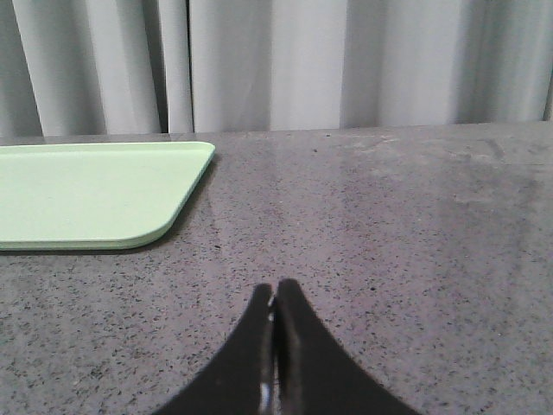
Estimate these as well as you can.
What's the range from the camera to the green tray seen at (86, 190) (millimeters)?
443 millimetres from the camera.
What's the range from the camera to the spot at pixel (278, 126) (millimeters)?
678 millimetres from the camera.
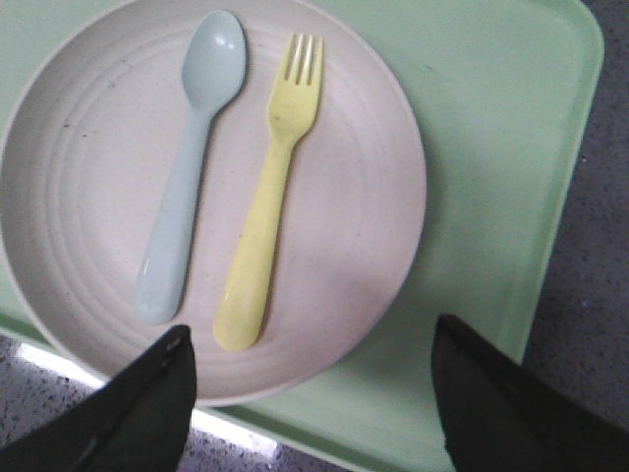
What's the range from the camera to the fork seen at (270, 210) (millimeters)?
246 millimetres from the camera.
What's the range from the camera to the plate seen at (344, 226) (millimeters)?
250 millimetres from the camera.
